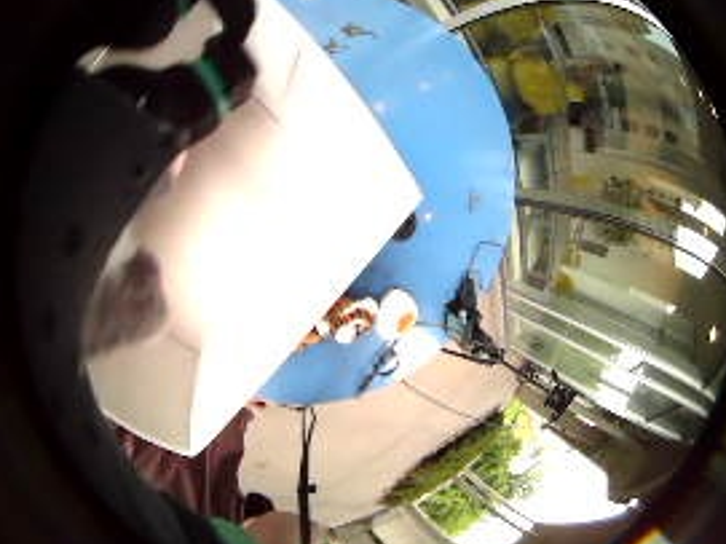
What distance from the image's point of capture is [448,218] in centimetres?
46.8

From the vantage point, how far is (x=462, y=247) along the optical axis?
0.529m

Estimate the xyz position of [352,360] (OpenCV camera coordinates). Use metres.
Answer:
(-0.029, 0.222, 0.490)

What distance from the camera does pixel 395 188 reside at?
14.9 centimetres

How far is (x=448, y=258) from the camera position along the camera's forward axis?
1.693ft

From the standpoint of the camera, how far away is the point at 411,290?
19.38 inches

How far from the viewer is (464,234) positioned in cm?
51.5

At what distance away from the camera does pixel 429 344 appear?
0.619m

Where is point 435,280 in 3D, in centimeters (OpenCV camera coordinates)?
(19.2, 2.4, 52.1)

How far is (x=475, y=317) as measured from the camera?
1.753 ft

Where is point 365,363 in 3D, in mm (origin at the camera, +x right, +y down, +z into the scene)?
(4, 241, 516)

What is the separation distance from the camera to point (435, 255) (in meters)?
0.490
